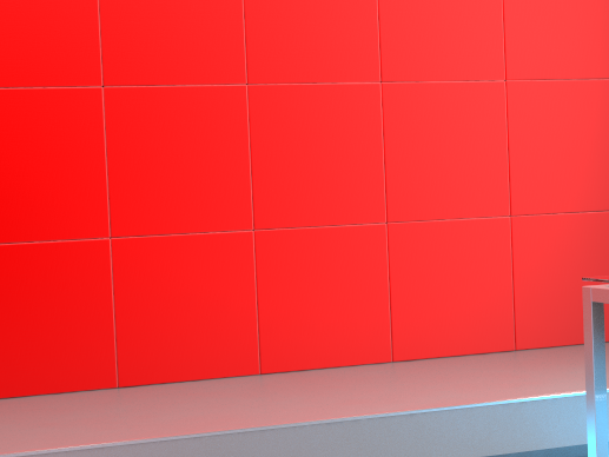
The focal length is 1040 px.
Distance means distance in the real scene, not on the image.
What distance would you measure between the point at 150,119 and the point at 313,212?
2.17ft

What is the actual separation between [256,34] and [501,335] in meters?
1.43

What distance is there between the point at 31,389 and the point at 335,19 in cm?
164

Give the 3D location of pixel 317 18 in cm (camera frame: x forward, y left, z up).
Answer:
(367, -4, 73)

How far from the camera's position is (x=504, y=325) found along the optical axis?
3.95 m

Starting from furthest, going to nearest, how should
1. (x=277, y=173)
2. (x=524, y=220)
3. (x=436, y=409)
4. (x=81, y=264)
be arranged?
(x=524, y=220) → (x=277, y=173) → (x=81, y=264) → (x=436, y=409)

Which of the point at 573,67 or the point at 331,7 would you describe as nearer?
the point at 331,7

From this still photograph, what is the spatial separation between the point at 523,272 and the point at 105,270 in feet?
5.15

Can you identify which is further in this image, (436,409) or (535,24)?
(535,24)

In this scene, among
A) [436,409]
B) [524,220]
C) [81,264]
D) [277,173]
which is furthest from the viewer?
[524,220]

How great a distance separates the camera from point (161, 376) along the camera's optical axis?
3475 millimetres

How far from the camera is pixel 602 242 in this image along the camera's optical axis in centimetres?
410

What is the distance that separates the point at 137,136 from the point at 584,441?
66.1 inches

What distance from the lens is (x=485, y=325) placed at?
3921mm

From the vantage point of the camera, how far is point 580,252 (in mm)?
4065

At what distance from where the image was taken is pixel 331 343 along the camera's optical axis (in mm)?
3700

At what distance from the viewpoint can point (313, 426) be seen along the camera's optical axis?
2.81 m

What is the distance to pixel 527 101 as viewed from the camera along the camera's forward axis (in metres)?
3.97

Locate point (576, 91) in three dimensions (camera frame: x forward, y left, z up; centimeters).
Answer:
(405, -101, 51)

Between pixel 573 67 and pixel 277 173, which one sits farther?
pixel 573 67

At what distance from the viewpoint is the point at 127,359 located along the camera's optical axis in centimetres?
343

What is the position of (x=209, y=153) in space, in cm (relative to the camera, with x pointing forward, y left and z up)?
(353, 32, 25)

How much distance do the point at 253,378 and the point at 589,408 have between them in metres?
1.82
